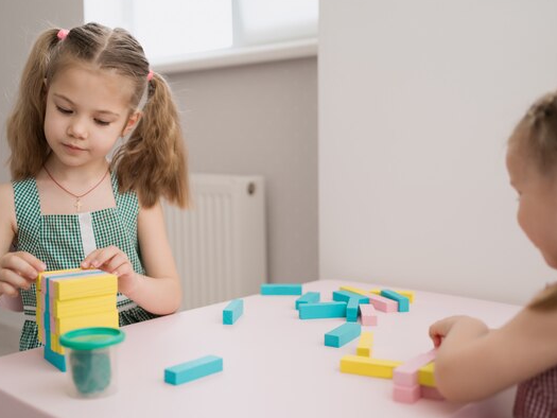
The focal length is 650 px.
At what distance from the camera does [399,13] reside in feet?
4.15

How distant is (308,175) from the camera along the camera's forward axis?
1.73 meters

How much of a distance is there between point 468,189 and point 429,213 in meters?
0.09

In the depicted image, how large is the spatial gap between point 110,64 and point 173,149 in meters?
0.23

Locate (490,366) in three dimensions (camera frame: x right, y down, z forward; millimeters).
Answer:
(201, 149, 623)

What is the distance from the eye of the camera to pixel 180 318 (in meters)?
1.00

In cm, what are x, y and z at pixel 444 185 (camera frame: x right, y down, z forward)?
(31, -5, 124)

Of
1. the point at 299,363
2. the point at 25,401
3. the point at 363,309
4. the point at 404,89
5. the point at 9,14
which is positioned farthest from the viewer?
the point at 9,14

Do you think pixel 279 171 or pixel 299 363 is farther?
pixel 279 171

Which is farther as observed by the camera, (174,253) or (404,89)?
(174,253)

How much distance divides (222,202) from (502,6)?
0.92 meters

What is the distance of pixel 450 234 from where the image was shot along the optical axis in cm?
124

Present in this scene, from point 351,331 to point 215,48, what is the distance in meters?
1.44

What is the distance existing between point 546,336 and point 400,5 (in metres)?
0.84

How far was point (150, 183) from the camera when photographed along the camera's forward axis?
1.22m

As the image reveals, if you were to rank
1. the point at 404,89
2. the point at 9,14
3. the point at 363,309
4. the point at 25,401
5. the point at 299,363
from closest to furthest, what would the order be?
the point at 25,401, the point at 299,363, the point at 363,309, the point at 404,89, the point at 9,14

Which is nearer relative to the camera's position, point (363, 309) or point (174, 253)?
point (363, 309)

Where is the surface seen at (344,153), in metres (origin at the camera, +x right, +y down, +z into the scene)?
(0.14, -0.12, 1.38)

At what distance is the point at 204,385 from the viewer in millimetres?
714

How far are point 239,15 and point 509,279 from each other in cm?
124

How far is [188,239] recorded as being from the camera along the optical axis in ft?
6.29

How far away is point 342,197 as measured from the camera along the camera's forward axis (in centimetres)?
139

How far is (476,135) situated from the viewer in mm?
1193
